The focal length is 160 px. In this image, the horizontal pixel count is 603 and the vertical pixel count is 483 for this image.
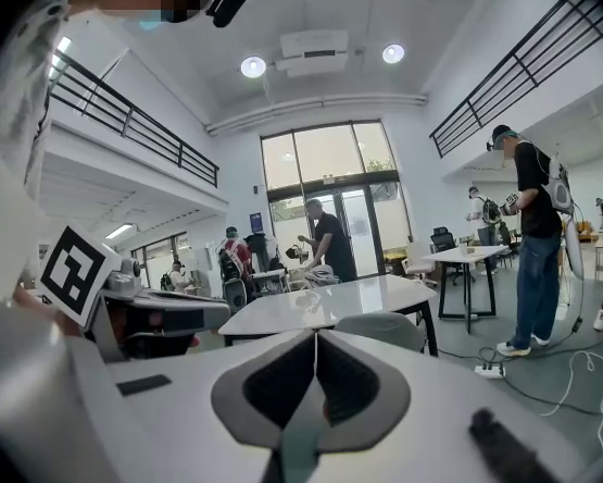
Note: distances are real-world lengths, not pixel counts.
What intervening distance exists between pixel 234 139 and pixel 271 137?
3.531 ft

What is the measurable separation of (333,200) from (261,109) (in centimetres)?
313.6

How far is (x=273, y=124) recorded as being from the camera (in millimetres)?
4124

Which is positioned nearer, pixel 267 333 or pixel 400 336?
pixel 400 336

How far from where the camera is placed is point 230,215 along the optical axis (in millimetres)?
4124

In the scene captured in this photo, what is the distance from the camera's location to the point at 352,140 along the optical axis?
13.709 feet

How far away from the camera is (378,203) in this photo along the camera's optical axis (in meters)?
4.053

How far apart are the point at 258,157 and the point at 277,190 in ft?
3.605

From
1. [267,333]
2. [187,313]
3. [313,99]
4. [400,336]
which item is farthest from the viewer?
[313,99]

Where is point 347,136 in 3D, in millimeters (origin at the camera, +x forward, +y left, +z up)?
(4205, -1264, 3048)

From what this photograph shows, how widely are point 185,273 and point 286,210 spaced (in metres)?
3.114

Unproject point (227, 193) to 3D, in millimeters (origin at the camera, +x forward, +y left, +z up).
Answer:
(4176, 1981, 1299)

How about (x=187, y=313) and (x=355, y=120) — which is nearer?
(x=187, y=313)

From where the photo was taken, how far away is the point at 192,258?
148.66 inches

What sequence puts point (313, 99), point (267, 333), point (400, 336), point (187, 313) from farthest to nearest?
point (313, 99), point (267, 333), point (400, 336), point (187, 313)

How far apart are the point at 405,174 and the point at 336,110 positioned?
2.633 m

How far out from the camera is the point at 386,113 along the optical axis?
379.5 cm

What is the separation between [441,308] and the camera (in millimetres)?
1442

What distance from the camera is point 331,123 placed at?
14.013 feet

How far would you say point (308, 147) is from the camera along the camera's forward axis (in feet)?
14.073

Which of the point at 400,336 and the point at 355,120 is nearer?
the point at 400,336

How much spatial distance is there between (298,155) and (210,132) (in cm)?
267.8

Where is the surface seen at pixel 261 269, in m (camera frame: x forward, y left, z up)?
(3.594, 0.901, -0.612)
